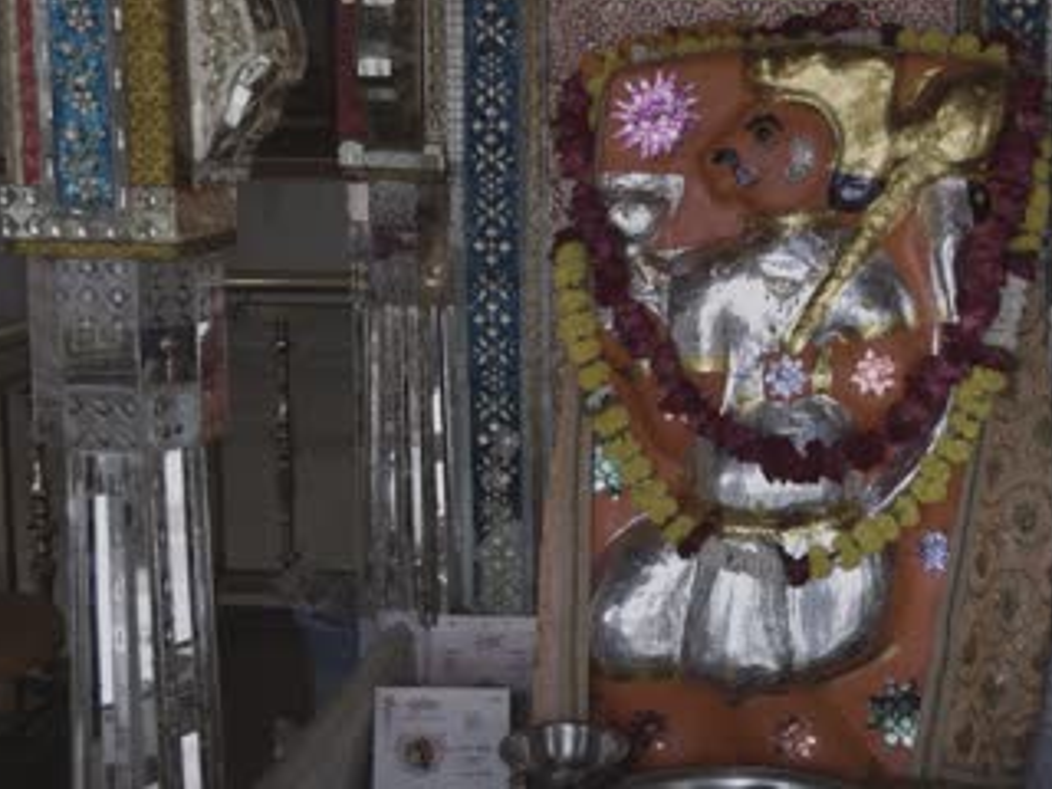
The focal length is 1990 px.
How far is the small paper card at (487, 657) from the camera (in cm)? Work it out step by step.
Opposite edges: (424, 654), (534, 654)
Physical span ≈ 21.8 cm
Apparent span = 534 − 424 = 110 px
Distance from the camera = focal length × physical span ÷ apparent span = 1990 × 21.8 ÷ 110 = 394.4 cm
